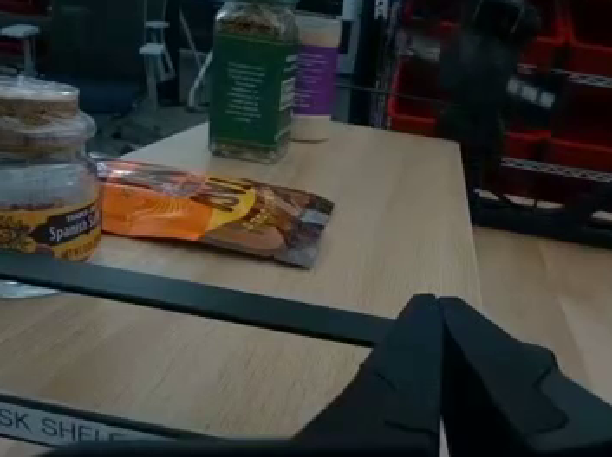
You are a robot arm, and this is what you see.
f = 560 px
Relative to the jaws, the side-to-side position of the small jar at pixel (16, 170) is 12.0 centimetres to the left.
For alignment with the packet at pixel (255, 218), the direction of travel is left.
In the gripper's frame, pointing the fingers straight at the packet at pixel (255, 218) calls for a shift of 6.9 centimetres to the left and 2.6 centimetres down.
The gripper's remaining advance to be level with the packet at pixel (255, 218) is 13.6 centimetres.
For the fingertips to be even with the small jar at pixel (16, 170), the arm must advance 6.3 centimetres.
